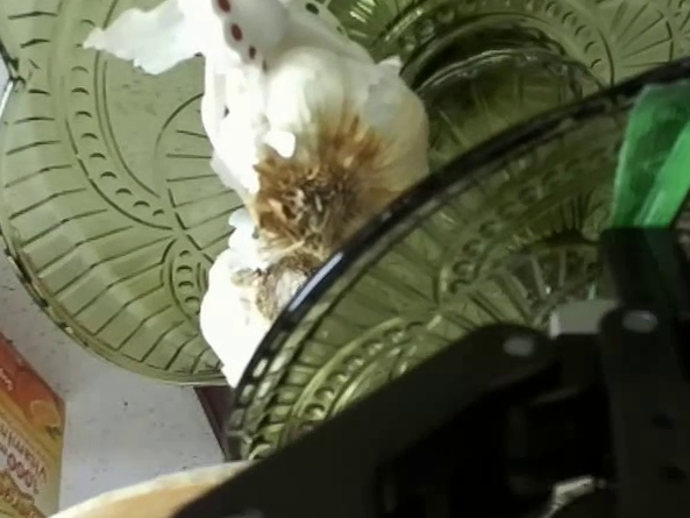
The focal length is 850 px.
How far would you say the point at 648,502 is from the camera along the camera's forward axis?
0.082 metres

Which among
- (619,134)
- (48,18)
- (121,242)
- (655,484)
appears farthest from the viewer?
(121,242)

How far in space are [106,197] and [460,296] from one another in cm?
14.8

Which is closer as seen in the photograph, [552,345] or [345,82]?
[552,345]

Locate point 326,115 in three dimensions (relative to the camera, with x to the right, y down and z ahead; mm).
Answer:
(-4, -33, 197)

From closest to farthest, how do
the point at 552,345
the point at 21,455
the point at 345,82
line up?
the point at 552,345
the point at 345,82
the point at 21,455

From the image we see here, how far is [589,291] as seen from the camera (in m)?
0.173

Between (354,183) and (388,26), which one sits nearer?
(354,183)

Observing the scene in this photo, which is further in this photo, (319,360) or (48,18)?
(48,18)

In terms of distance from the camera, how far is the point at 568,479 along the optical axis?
126mm

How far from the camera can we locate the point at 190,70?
256mm

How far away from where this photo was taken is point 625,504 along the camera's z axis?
0.269 ft

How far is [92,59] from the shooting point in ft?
0.820

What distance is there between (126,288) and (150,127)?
6.1 centimetres

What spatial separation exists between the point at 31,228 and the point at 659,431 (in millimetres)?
221

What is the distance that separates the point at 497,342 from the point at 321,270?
4.2cm

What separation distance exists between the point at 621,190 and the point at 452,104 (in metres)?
0.127

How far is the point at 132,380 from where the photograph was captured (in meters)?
0.474

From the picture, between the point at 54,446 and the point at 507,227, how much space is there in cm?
34.8

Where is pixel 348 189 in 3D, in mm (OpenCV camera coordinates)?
(1, -17, 208)

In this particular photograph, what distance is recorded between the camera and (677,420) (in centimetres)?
9.5

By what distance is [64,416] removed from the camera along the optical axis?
467 millimetres

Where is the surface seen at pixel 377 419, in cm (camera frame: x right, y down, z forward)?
(0.4, 2.0, 10.7)
